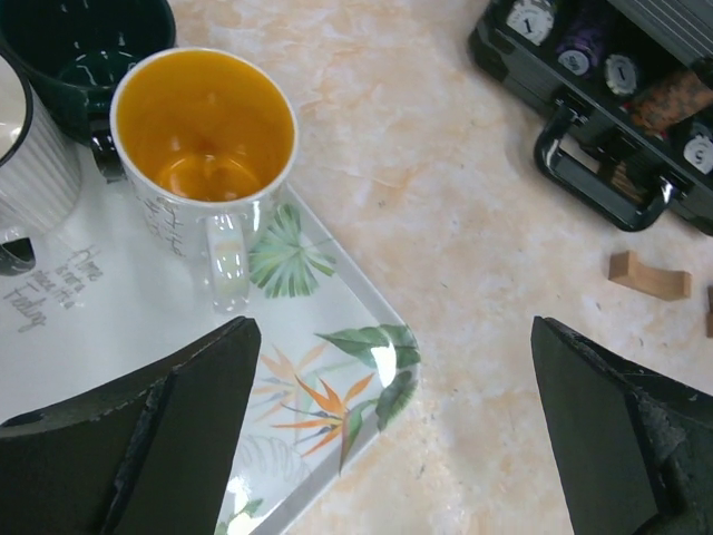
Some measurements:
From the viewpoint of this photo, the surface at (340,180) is 39.2 centimetres away.
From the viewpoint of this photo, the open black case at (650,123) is 40.4 centimetres away.
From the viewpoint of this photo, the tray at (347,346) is 36.0 centimetres away.
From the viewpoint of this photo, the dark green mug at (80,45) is 33.8 centimetres away.
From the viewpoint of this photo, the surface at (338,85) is 41.1 centimetres away.
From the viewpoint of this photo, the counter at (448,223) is 40.8 centimetres away.
